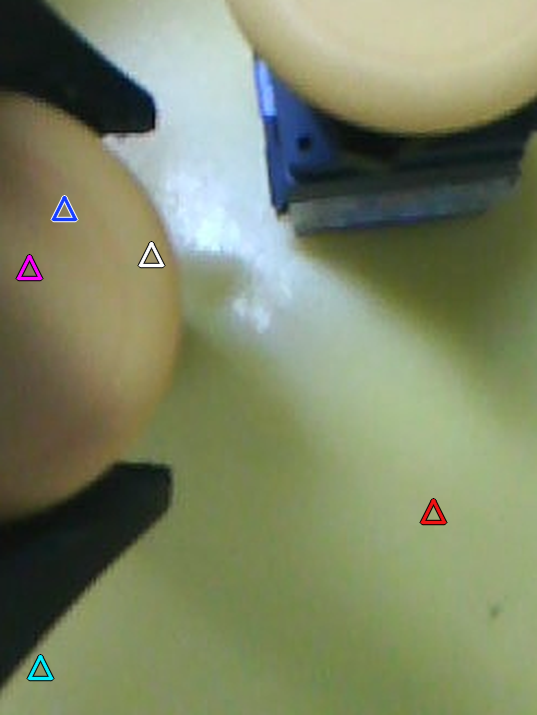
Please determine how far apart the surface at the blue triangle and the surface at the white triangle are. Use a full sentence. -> In the real scene, the surface at the blue triangle and the surface at the white triangle are separated by 0.8 cm, point to point.
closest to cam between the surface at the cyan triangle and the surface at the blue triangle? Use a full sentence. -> The nearer to the camera, of the surface at the cyan triangle and the surface at the blue triangle, is the surface at the blue triangle.
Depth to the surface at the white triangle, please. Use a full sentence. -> From where the picture was taken, the surface at the white triangle is about 9.0 cm away.
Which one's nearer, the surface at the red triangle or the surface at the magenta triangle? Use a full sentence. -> Of the surface at the red triangle and the surface at the magenta triangle, the lower depth value goes to the surface at the magenta triangle.
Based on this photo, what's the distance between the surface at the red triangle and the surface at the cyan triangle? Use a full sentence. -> The distance separating the surface at the red triangle and the surface at the cyan triangle is roughly 6.3 cm.
